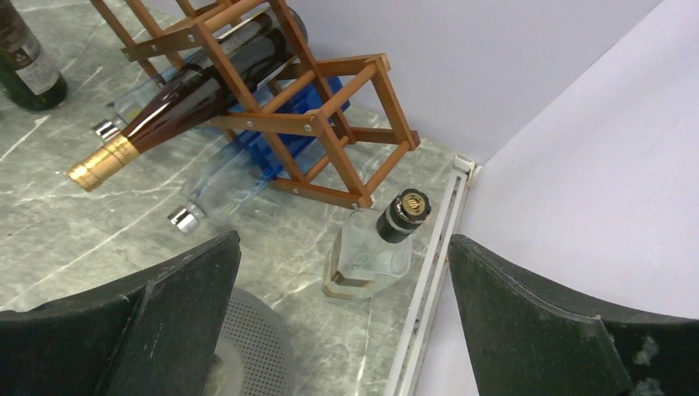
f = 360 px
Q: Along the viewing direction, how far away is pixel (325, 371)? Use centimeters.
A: Approximately 46.3 cm.
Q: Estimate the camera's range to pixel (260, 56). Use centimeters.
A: Approximately 44.2 cm.
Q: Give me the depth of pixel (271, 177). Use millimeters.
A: Approximately 488 mm.
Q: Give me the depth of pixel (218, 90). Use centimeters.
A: Approximately 41.8 cm.
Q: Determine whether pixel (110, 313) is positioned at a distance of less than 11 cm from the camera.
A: Yes.
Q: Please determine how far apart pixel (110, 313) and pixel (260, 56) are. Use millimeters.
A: Approximately 424 mm.
